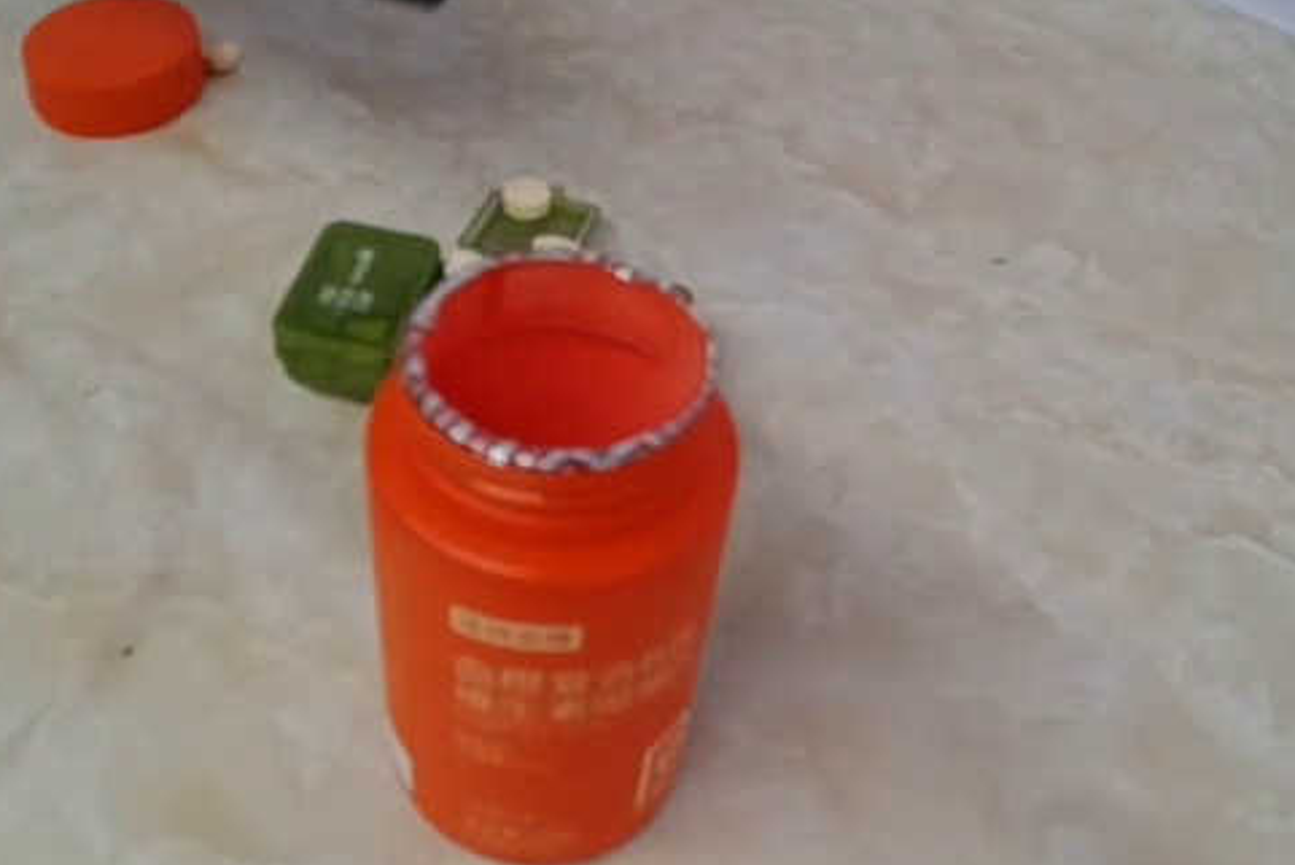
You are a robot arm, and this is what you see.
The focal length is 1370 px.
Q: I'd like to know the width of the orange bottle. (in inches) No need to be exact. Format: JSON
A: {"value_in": 2}
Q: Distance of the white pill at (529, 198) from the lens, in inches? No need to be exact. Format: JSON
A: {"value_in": 13}
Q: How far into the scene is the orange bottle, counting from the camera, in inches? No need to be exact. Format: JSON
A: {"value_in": 7}
